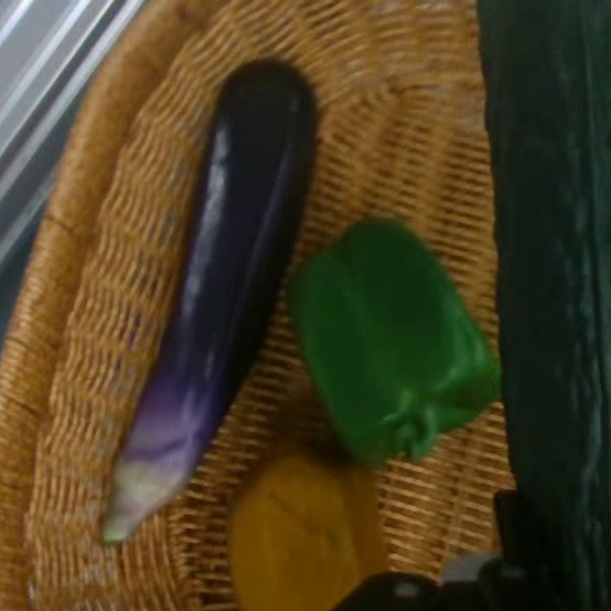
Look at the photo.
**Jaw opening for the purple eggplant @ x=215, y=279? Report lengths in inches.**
1.4 in

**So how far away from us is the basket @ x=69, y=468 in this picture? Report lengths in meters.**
0.359 m

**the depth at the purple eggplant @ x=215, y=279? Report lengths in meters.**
0.366 m

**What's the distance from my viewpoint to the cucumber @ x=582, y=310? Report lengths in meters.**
0.151 m

